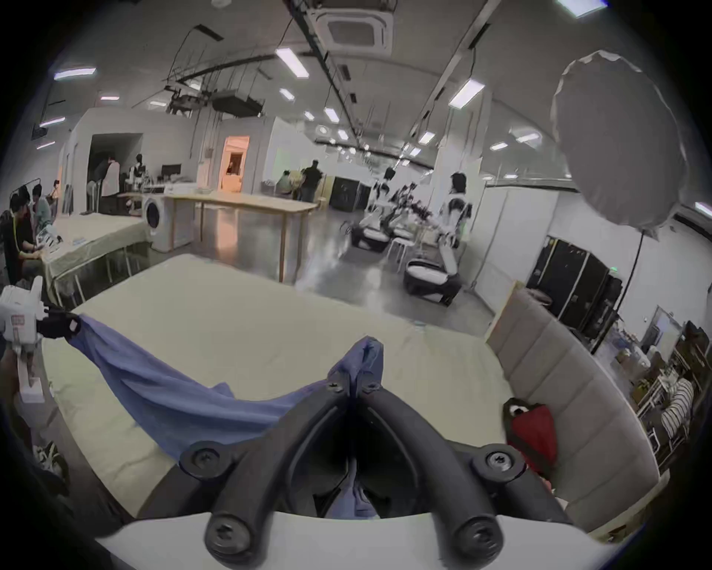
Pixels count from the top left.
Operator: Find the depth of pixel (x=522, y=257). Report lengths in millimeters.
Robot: The depth is 2047 millimeters.
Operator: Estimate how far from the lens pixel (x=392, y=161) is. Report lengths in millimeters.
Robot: 6652 millimeters.
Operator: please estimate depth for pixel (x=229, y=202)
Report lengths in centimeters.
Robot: Close to 163 centimeters.
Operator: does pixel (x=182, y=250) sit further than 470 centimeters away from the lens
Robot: No.
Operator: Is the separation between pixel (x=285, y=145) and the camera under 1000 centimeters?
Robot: Yes.
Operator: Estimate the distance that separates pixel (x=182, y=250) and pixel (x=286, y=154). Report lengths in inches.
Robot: About 236 inches, straight-line.
